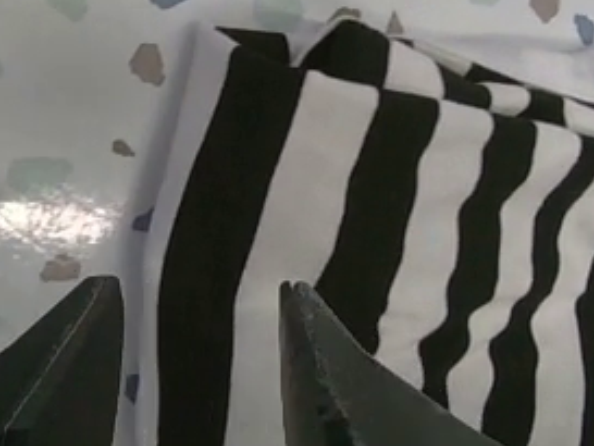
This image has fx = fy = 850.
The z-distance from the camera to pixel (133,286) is 0.22 metres.
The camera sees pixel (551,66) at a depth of 0.26 metres.
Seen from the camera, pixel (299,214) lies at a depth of 0.22 metres.
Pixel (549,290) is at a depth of 0.28 metres.
